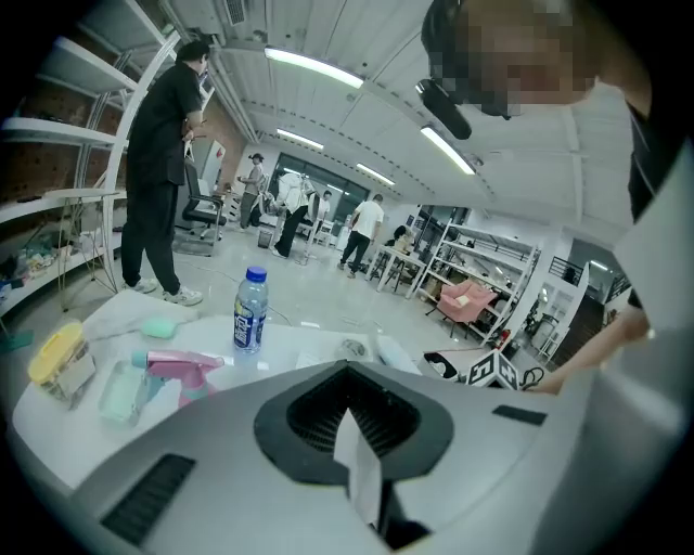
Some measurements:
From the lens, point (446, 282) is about 10.4 feet away.
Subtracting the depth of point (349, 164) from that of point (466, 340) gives -7.7 feet.
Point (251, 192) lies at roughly 9.7 feet from the camera.
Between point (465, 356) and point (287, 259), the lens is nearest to point (465, 356).
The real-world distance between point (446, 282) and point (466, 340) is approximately 4.6 feet.
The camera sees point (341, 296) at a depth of 6.6 feet.
